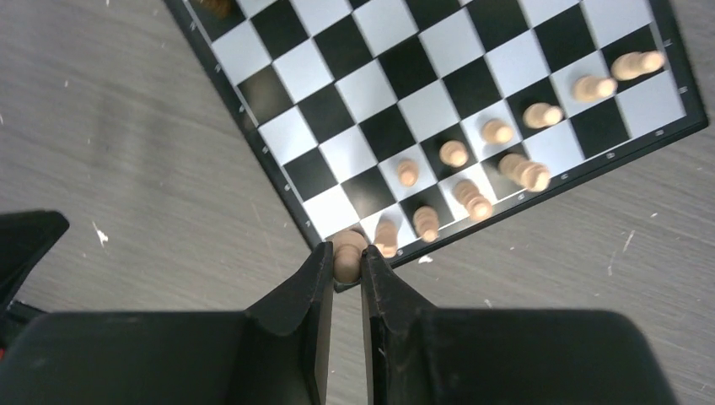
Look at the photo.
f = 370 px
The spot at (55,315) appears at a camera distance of 3.4 cm.
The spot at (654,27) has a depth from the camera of 22.2 cm.
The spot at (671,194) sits 26.2 cm from the camera.
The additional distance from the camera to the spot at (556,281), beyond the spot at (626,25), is 6.5 cm.
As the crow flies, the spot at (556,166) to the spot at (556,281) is 9.8 cm.
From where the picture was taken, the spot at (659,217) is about 26.7 cm away.
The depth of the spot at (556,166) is 24.9 cm.
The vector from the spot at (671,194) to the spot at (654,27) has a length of 11.8 cm.
